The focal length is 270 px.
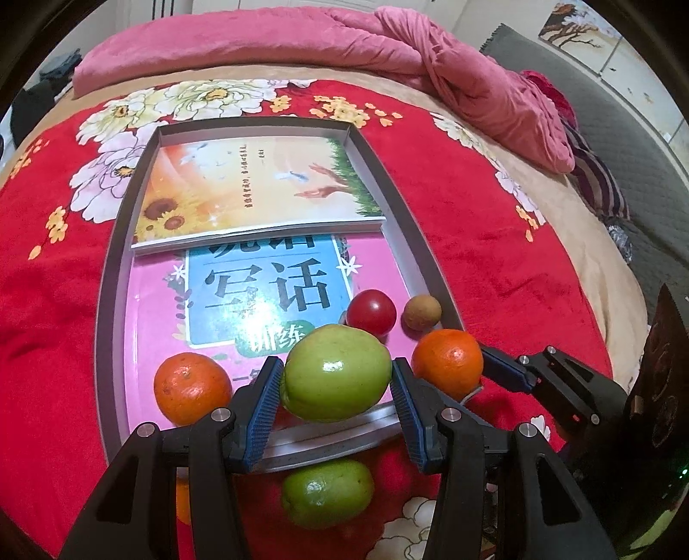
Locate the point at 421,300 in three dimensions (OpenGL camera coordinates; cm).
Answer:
(5.7, -0.3, -17.7)

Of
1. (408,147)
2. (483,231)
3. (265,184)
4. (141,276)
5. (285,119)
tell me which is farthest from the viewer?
(408,147)

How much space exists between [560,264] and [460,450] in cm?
37.3

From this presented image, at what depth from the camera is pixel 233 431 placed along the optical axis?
0.234ft

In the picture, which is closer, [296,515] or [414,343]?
[296,515]

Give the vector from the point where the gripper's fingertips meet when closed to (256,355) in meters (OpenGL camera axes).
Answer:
(-0.049, -0.002, -0.021)

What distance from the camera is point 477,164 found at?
33.3cm

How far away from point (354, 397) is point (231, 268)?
0.408ft

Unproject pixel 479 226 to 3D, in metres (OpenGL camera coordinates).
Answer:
(0.160, 0.078, -0.266)

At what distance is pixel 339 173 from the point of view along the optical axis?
240 millimetres

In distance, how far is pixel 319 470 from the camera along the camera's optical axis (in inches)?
4.36

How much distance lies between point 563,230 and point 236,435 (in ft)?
1.950

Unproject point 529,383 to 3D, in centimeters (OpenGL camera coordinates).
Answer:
(10.8, -5.0, -11.7)

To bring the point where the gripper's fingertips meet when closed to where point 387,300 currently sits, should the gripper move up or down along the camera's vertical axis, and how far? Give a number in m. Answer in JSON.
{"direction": "up", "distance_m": 0.031}

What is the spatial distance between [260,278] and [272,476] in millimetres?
128

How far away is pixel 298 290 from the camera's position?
179 millimetres

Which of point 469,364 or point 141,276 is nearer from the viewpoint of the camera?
point 469,364

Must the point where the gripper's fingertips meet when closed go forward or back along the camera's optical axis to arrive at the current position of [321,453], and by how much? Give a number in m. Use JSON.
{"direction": "back", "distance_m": 0.018}

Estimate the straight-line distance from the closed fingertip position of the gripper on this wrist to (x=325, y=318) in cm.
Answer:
4.9

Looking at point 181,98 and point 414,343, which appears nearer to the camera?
point 414,343

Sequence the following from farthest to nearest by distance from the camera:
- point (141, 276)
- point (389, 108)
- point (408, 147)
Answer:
1. point (389, 108)
2. point (408, 147)
3. point (141, 276)

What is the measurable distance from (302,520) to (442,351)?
11.6cm

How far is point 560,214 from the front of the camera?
1.348 feet

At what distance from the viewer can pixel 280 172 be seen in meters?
0.219

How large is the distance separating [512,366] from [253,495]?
0.547 ft

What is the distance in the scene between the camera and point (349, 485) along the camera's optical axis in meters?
0.106

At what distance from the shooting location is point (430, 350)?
13.1 centimetres
